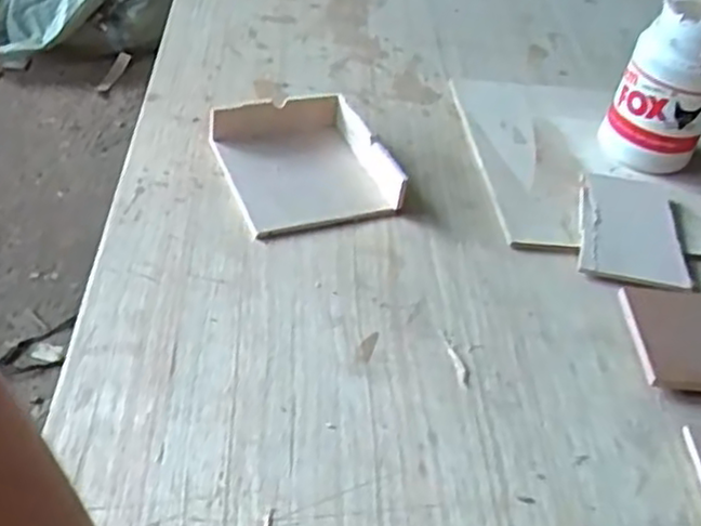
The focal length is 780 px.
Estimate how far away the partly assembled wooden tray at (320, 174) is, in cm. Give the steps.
Edges: (227, 182), (389, 151)
True span ≈ 13.0 cm
Span in the image = √((389 − 227)² + (182 − 151)²) = 165 px
Distance from the camera = focal length × true span / span in the image = 780 × 13.0 / 165 = 61.5 cm
